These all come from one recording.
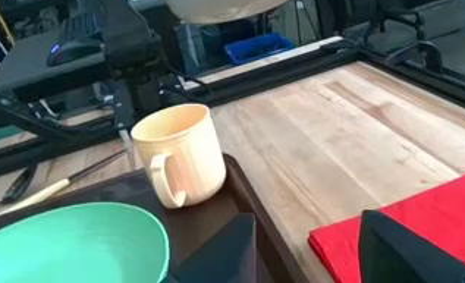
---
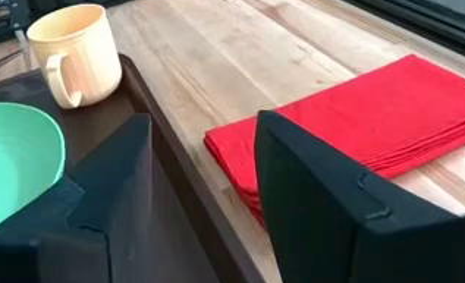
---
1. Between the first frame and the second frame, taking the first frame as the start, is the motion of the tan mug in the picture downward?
no
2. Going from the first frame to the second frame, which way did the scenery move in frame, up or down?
up
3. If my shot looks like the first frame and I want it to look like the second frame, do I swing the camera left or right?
right
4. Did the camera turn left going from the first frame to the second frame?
no
